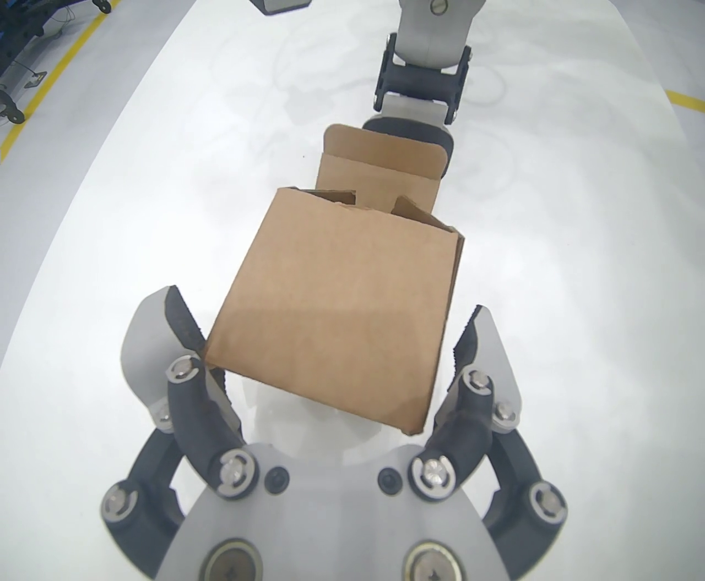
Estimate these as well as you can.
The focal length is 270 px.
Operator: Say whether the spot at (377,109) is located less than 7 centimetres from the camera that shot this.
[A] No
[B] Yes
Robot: A
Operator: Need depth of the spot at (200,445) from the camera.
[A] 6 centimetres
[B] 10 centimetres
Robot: A
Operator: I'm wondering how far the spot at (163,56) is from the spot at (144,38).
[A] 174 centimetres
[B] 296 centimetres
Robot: A
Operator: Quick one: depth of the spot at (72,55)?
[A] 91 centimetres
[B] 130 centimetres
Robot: B
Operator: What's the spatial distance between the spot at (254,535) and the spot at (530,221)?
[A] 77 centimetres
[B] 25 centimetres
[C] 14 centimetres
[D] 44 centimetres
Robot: B
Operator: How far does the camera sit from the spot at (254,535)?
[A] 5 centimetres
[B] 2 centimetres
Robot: A
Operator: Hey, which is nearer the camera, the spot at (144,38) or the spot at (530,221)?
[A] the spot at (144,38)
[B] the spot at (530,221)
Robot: B
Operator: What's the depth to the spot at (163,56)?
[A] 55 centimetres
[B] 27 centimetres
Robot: B
